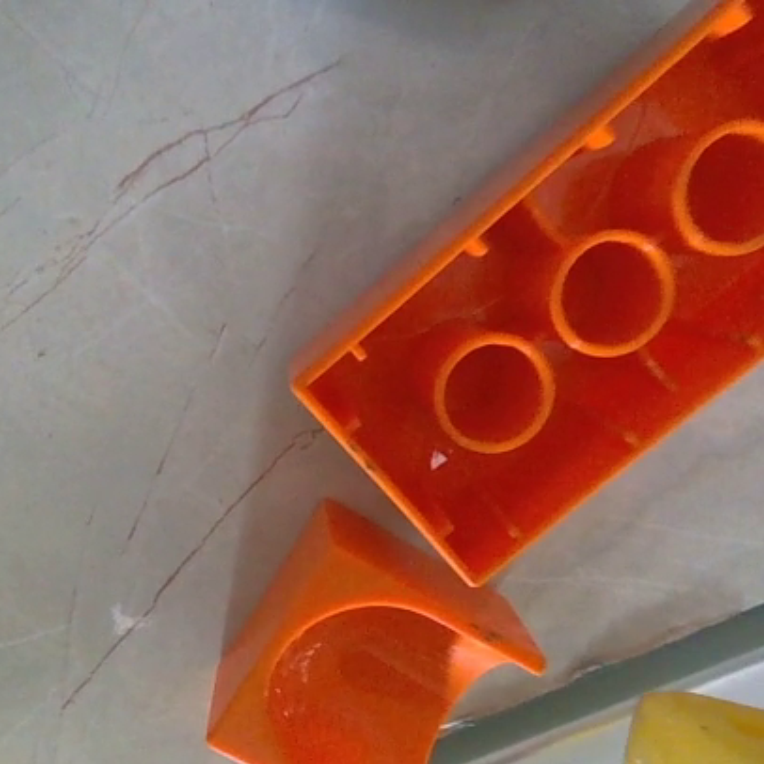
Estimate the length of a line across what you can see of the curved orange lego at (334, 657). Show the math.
Actual size: about 3.1 cm
Edges: (256, 608), (441, 726)
Size in pixels = sqrt((441 - 256)^2 + (726 - 608)^2) = 219 px
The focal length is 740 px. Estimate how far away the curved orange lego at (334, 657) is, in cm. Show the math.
Distance from the camera = focal length * actual size / size in pixels = 740 * 3.1 / 219 = 10.5 cm
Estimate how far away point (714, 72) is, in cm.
8.7
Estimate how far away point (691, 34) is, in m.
0.072
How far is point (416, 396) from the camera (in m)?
0.090
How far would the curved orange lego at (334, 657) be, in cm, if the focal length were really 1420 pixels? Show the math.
Distance from the camera = focal length * actual size / size in pixels = 1420 * 3.1 / 219 = 20.1 cm
